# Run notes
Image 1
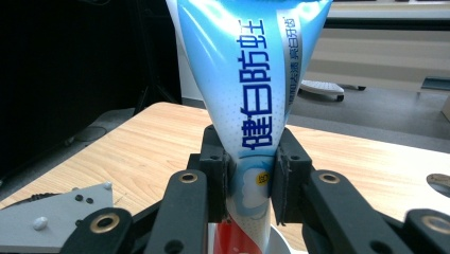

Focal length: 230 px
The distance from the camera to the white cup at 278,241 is 15.3 centimetres.
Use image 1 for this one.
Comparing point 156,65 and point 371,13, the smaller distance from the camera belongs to point 371,13.
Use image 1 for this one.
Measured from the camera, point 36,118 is 112.3 centimetres away.
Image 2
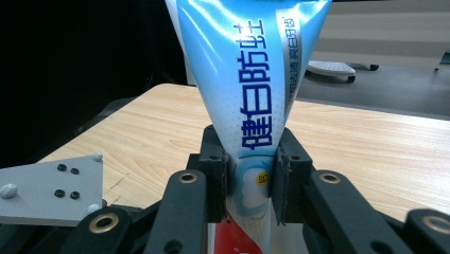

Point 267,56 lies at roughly 7.1 centimetres from the camera.
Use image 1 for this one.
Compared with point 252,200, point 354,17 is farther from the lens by 97.9 centimetres.
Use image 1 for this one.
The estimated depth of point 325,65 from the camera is 133.7 centimetres.
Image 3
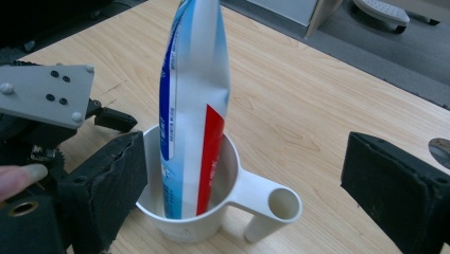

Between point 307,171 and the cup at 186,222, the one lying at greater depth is point 307,171.
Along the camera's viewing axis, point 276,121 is 30.1 centimetres out.
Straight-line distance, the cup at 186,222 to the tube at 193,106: 6.8 centimetres.
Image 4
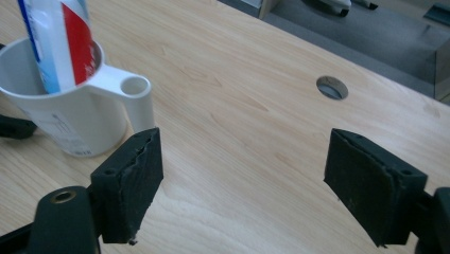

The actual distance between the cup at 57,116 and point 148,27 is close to 24.6 centimetres.
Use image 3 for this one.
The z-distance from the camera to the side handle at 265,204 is 13.8 centimetres.
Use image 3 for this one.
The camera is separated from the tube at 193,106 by 13.8 centimetres.
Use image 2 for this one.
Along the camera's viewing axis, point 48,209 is 10.7 centimetres out.
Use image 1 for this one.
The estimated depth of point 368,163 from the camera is 35.1 centimetres.
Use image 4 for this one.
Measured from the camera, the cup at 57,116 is 17.1 centimetres away.
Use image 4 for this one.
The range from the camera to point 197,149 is 25.7 centimetres.
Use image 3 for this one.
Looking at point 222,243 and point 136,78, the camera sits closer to point 222,243.
